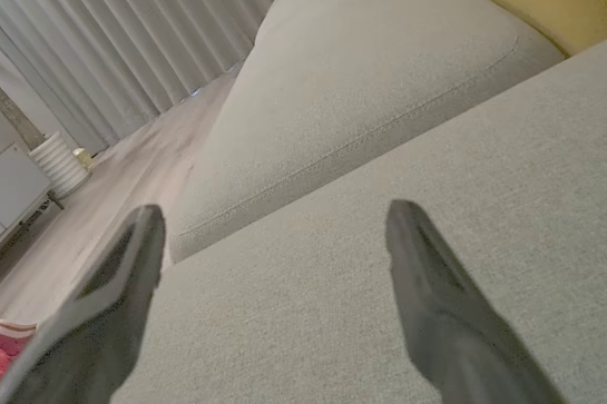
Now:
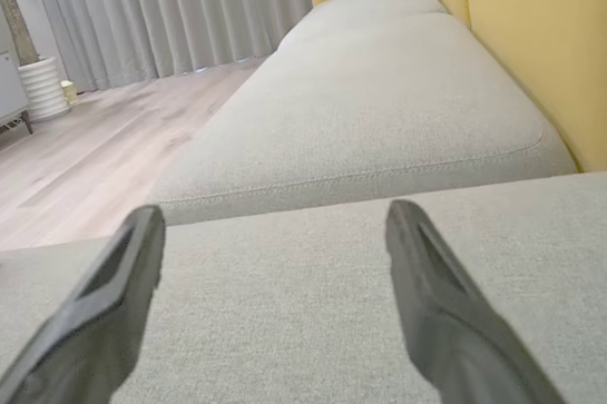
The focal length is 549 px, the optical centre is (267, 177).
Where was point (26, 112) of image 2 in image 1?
[51, 192]
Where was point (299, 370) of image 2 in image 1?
[323, 356]
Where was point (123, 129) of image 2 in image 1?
[143, 174]
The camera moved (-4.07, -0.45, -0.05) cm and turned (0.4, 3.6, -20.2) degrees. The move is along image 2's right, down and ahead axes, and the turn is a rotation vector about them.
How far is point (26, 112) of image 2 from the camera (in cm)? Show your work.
In image 1: (51, 192)
Lens distortion: small
Corrected for the turn = (51, 192) rotated by (-0.4, -3.6, 20.2) degrees = (19, 113)
Disparity in x = 19 - 26 = -7 px, too small to triangulate
Depth by eye ≈ 331.7 cm
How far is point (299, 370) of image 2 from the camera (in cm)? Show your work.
In image 1: (323, 356)
Lens distortion: small
Corrected for the turn = (323, 356) rotated by (-0.4, -3.6, 20.2) degrees = (223, 362)
Disparity in x = 223 - 299 = -76 px
Pixels from centre = 223 - 267 = -44 px
Depth = (focal length · move right - pixels from centre · move ahead) / disparity = (549 · (-4.07) - (-44) · (-0.05)) / (-76) = (-2234.43 - 2.2) / (-76) = -2236.63 / (-76) = 29.4 cm
